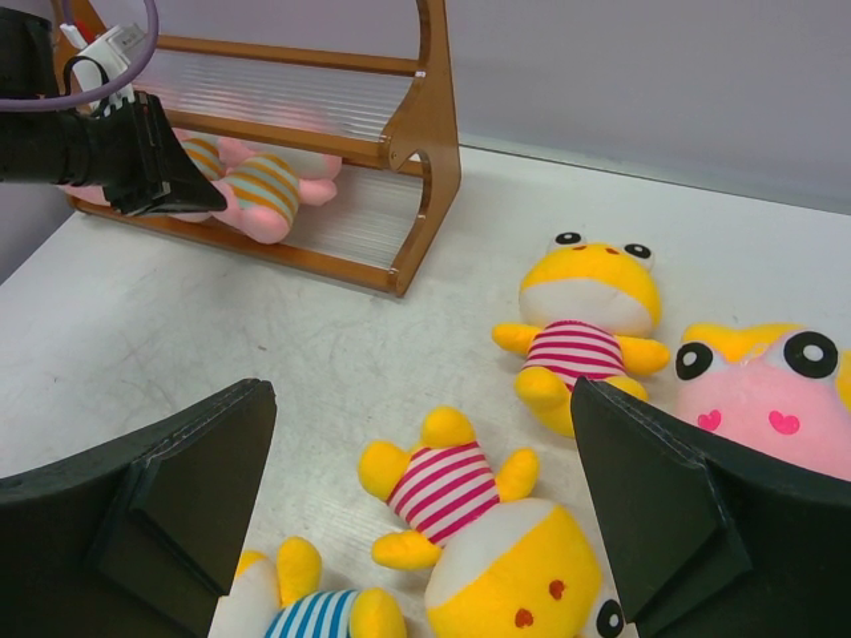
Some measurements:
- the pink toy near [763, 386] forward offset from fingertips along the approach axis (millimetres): 87
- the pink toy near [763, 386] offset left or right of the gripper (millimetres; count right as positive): 208
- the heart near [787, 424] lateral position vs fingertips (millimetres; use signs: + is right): 213
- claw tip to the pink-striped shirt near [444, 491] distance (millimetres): 245
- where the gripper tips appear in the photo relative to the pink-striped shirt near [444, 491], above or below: above
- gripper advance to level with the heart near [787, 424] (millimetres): 63
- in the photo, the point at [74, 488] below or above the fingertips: below
